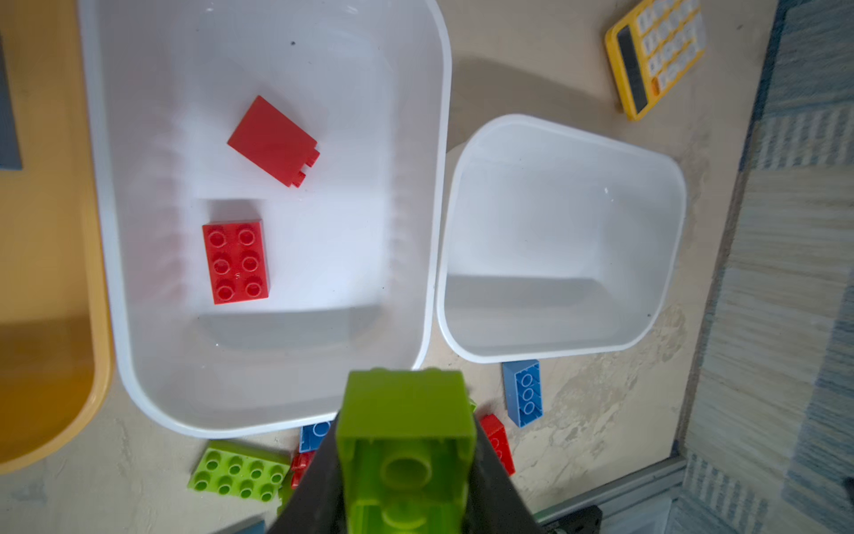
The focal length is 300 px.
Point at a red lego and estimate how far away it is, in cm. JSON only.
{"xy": [274, 143], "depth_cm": 17.5}
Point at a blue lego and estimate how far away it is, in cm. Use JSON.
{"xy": [523, 392], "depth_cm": 30.5}
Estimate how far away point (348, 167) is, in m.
0.222
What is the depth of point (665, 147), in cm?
34.4
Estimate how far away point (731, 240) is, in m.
0.455
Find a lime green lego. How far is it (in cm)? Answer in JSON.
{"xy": [404, 434], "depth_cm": 6.5}
